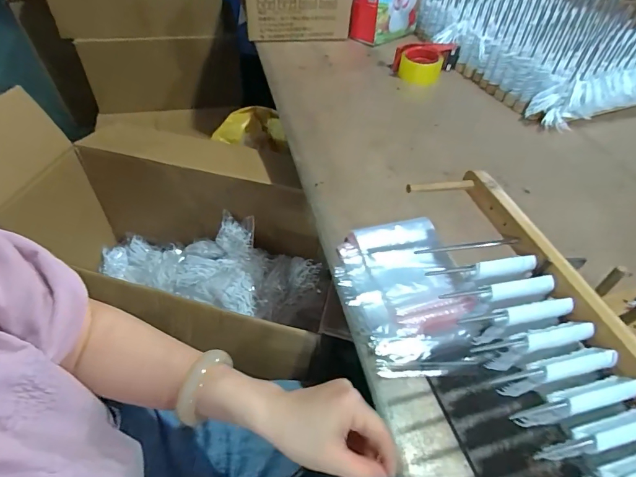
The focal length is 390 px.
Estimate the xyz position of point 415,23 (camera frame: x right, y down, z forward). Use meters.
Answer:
(0.272, -0.605, 1.116)

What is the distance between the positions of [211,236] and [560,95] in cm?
81.4

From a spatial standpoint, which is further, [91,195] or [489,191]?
[91,195]

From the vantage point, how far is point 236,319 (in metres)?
0.594

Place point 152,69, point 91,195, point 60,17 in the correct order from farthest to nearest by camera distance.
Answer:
point 152,69
point 60,17
point 91,195

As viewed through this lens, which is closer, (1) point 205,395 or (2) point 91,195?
(1) point 205,395

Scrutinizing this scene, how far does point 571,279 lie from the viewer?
393 mm

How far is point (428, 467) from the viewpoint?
1.268 ft

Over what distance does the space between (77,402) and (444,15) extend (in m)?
1.182

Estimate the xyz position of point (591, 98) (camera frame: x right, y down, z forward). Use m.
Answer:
(0.544, -0.278, 0.795)

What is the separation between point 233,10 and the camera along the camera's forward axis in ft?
4.391

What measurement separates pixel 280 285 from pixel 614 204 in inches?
26.22

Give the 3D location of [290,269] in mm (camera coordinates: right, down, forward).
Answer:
(-65, 72, 899)

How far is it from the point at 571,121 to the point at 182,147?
864 mm

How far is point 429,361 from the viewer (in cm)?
45.1

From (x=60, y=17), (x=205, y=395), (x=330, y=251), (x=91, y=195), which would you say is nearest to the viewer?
(x=205, y=395)

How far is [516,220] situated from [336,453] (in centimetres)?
31.1

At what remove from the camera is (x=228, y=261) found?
898 mm

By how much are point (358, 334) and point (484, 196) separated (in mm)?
229

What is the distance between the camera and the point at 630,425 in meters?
0.316

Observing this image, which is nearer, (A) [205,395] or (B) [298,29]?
(A) [205,395]

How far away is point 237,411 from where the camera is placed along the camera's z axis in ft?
1.106

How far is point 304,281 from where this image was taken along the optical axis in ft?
2.875
